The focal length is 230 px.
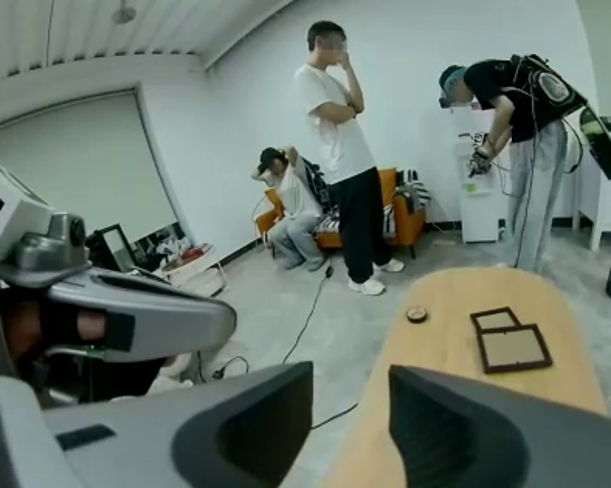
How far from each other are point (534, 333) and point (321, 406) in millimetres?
853

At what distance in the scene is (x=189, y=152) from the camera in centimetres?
281.3

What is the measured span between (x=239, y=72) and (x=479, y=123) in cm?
274.4

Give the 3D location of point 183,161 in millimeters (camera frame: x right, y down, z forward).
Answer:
(-1519, -1008, 2765)

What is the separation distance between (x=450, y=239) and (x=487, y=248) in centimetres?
37.5

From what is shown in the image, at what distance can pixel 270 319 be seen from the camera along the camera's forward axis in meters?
1.647

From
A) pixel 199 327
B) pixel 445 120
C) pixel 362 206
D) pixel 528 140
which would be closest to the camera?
pixel 199 327

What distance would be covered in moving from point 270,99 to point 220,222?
1654 millimetres

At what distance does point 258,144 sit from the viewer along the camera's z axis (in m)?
2.879

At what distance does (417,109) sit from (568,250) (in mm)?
1659

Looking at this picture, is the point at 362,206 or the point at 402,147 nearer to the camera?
the point at 362,206

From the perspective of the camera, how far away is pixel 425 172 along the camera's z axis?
1.898 m

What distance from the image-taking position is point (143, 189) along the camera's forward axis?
2589mm

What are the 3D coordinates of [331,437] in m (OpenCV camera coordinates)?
(0.069, 0.737, 0.730)

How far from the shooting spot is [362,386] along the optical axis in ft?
2.935

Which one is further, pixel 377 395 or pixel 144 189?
pixel 144 189

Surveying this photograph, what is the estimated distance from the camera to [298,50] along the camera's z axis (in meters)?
2.079

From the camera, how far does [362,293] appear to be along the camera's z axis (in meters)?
1.552

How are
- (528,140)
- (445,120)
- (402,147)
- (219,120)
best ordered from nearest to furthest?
1. (528,140)
2. (445,120)
3. (402,147)
4. (219,120)

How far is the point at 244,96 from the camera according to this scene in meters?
2.705

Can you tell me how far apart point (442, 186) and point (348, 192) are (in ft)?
3.752

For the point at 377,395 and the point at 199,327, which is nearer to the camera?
the point at 199,327

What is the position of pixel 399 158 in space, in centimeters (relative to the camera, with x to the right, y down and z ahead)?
(84.5, -80.8, 199.3)
